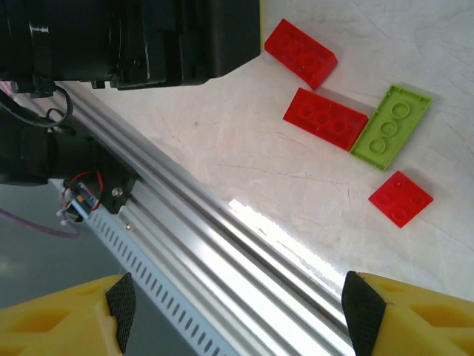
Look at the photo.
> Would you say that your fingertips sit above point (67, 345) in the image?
Yes.
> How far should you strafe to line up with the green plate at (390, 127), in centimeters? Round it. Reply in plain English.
The side offset from the fingertips to the green plate at (390, 127) works out to 12 cm right.
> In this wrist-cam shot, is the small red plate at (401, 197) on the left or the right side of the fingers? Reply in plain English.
Relative to the end effector, the small red plate at (401, 197) falls on the right.
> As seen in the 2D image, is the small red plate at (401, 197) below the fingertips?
No.
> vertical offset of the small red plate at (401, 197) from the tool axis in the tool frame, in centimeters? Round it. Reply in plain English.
The gripper's vertical error to the small red plate at (401, 197), expressed in its own frame, is 4 cm down.
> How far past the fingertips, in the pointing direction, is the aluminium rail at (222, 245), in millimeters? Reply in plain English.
The gripper's remaining advance to be level with the aluminium rail at (222, 245) is 183 mm.
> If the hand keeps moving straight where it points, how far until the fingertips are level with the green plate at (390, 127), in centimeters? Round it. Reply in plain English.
The gripper's remaining advance to be level with the green plate at (390, 127) is 16 cm.
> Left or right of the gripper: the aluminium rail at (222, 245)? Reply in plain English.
Relative to the end effector, the aluminium rail at (222, 245) falls on the left.
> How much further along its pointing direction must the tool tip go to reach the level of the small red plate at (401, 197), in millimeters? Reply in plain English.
The approach-axis offset between the TCP and the small red plate at (401, 197) is 121 mm.
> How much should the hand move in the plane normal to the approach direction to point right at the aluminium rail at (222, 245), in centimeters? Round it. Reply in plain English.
Aligning the claw with the aluminium rail at (222, 245) in gripper coordinates takes 1 cm left and 13 cm down.
